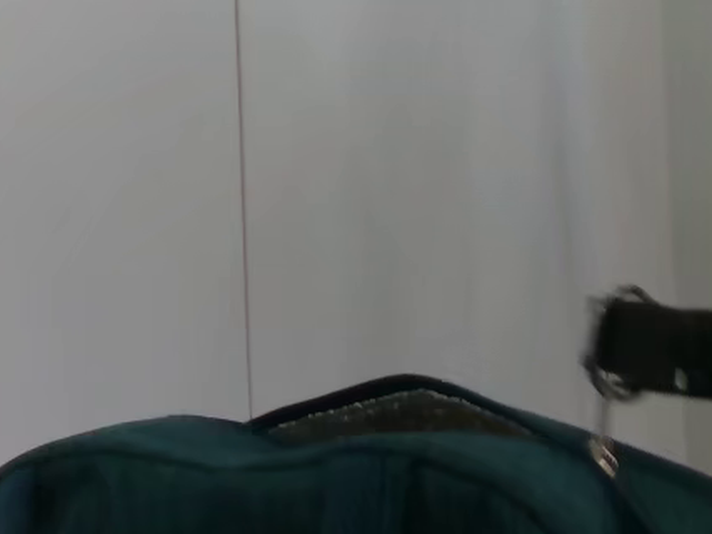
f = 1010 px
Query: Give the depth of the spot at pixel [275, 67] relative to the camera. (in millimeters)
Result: The spot at pixel [275, 67] sits about 696 mm away.
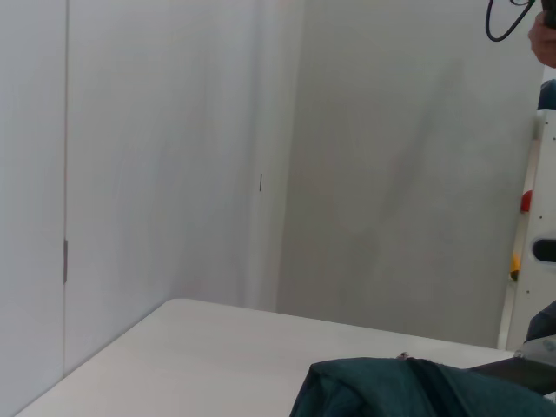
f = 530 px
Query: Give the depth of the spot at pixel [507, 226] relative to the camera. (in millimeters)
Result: The spot at pixel [507, 226] sits about 1374 mm away.
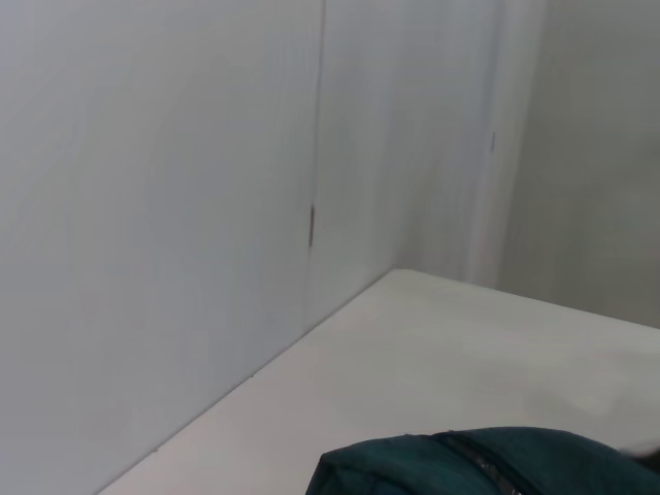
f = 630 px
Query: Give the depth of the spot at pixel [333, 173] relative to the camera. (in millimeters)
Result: The spot at pixel [333, 173] sits about 618 mm away.
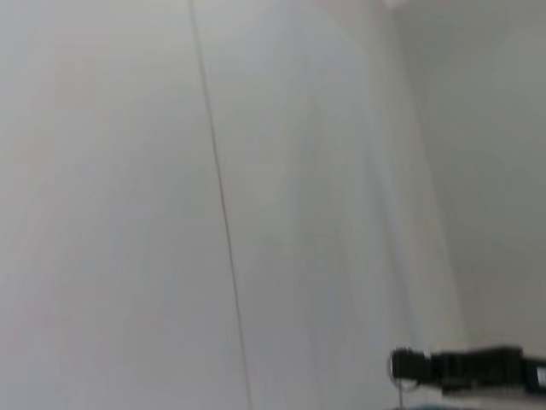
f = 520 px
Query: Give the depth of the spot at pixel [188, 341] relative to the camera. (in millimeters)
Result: The spot at pixel [188, 341] sits about 576 mm away.
